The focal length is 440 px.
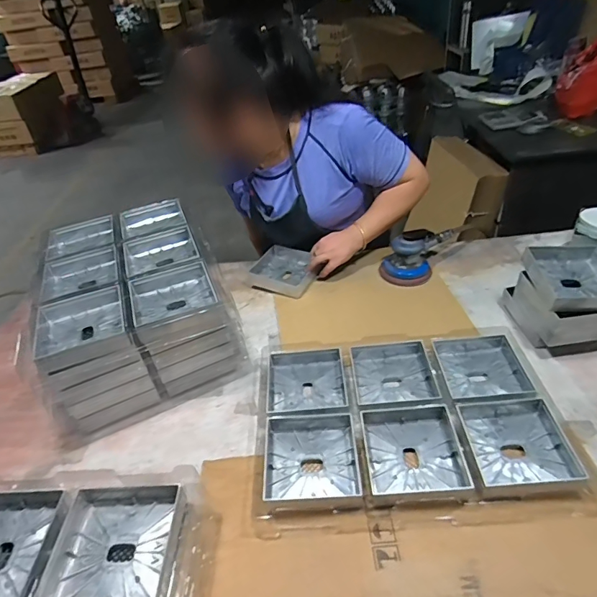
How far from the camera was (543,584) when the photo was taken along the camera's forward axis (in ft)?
1.772

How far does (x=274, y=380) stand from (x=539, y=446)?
0.438 metres

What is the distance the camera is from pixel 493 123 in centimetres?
196.5

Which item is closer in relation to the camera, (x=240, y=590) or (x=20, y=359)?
(x=240, y=590)

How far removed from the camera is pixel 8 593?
1.647 feet

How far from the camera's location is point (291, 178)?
1021mm

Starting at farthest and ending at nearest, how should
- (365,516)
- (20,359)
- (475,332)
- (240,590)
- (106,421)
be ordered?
(475,332), (106,421), (20,359), (365,516), (240,590)

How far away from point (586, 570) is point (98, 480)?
62.4cm

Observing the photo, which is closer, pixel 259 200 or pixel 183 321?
pixel 183 321

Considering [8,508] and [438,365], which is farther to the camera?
[438,365]

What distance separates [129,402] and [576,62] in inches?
98.98

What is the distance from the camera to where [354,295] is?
1059 millimetres

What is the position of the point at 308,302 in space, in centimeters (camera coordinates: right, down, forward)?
(2.5, 0.9, 104.8)

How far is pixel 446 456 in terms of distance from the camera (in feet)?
2.143

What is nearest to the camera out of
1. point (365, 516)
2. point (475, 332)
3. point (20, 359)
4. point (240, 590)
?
point (240, 590)

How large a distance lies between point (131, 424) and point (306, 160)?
0.657 meters

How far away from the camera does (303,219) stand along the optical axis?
1037mm

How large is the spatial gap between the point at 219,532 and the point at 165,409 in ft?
0.896

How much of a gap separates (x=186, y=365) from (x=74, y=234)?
1.578 ft

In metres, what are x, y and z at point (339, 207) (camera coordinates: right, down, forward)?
(0.098, -0.216, 1.051)

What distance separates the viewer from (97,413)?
2.489 ft

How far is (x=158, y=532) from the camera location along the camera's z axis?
0.534 metres

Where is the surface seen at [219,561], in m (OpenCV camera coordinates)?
(-0.104, 0.345, 0.581)
